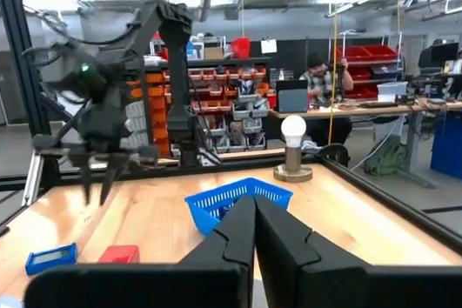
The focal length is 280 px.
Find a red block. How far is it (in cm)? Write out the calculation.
Pixel: (117, 253)
Edge pixels: (103, 254), (138, 254)
Size in pixels = 138 − 103 = 35 px
Real size ≈ 4.7 cm
Distance from the camera = focal length × real size ÷ size in pixels = 280 × 4.7 ÷ 35 = 37.6 cm
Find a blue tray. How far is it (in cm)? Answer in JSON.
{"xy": [224, 194], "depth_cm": 51.0}
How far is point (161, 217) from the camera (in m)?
0.53
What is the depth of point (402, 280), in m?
0.03
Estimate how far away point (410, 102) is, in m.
2.42
